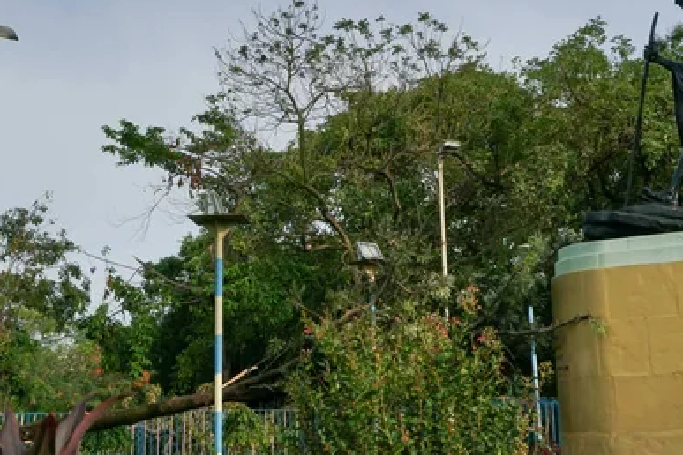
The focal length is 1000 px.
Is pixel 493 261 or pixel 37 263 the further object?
pixel 37 263

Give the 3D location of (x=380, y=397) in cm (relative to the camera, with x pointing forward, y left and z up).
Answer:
(621, -24, -105)

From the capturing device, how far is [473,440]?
20.0ft

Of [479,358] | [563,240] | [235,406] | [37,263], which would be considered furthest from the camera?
[37,263]

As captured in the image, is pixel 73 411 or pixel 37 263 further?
pixel 37 263

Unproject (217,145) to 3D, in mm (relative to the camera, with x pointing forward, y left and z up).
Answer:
(21298, 2603, 1735)

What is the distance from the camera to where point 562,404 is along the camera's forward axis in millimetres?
11072

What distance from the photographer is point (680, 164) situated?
11.2 meters

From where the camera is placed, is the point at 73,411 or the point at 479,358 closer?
the point at 73,411

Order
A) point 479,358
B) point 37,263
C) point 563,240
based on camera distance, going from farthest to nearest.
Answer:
1. point 37,263
2. point 563,240
3. point 479,358

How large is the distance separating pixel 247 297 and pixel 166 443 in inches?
185

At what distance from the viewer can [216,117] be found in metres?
21.5

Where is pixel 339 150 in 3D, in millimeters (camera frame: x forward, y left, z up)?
(21447, 35, 1644)

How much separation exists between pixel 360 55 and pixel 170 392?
13237 mm

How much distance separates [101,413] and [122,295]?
18.4 metres

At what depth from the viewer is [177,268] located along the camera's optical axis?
31.2 metres

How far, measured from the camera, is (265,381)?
22529 millimetres

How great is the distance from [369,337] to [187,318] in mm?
24389

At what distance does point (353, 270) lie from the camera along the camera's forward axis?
63.9 ft

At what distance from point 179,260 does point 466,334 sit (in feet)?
80.8

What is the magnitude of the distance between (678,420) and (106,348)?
13656mm

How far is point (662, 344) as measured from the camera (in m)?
10.1

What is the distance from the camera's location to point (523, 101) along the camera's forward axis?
22.5 metres
